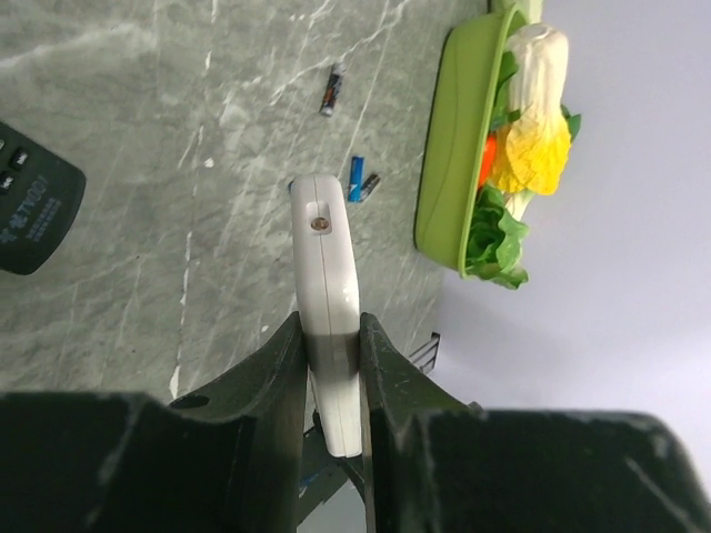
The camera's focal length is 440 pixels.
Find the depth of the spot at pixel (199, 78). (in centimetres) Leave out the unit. 24
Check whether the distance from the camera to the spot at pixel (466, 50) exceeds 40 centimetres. Yes.
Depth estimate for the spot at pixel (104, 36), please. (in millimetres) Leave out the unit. 192
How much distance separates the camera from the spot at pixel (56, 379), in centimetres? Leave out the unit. 21
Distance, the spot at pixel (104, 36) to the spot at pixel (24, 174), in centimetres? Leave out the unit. 8
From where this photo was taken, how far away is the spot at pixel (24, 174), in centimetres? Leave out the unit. 16
